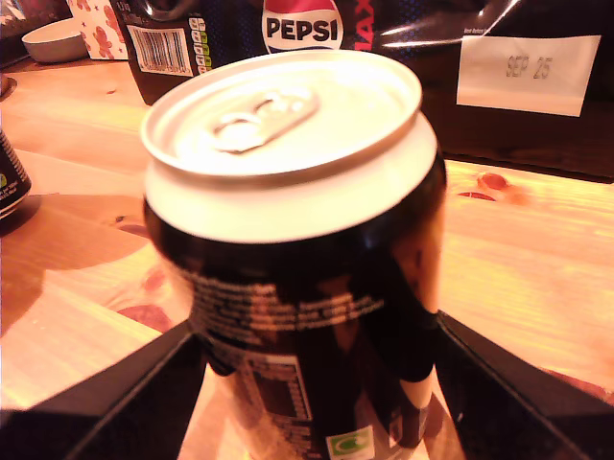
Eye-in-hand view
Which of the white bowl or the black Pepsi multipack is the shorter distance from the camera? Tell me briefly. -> The nearer one is the black Pepsi multipack.
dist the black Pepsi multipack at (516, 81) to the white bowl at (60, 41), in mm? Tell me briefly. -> approx 542 mm
